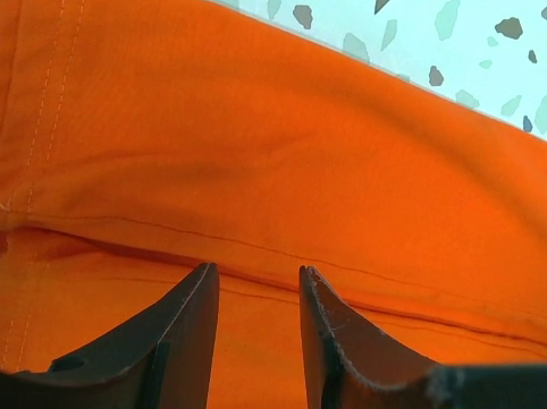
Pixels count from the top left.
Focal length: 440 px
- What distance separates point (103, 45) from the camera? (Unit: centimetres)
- Around 16.6 cm.
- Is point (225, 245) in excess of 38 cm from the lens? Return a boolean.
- False
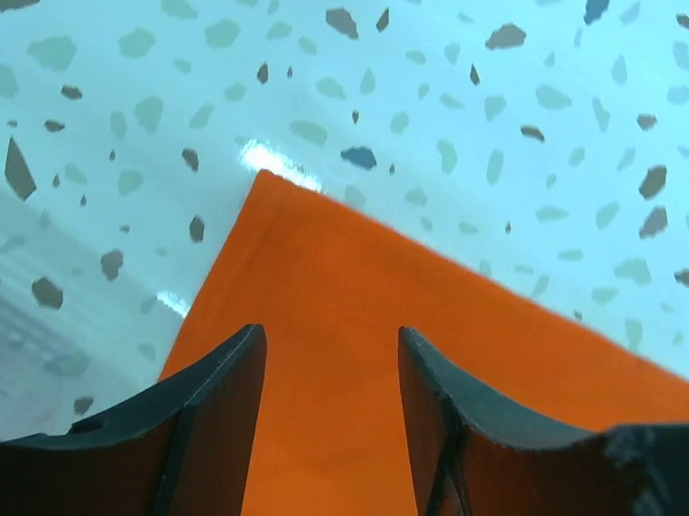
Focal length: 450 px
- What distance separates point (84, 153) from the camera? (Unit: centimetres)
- Around 24.2 cm.
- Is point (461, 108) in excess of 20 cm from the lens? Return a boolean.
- True
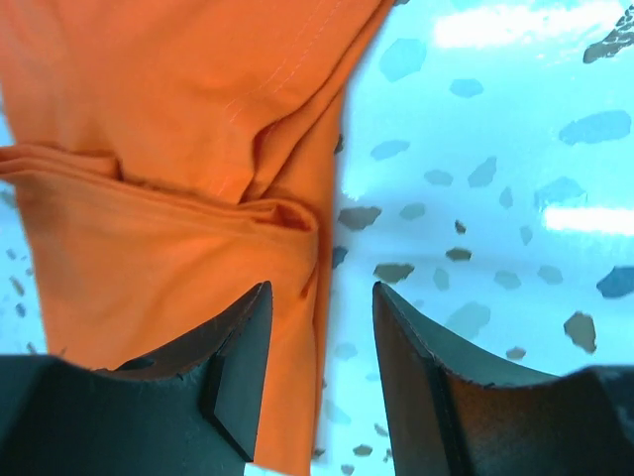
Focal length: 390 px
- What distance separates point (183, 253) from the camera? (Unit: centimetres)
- Around 21.0 cm.
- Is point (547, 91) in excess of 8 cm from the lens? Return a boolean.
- True
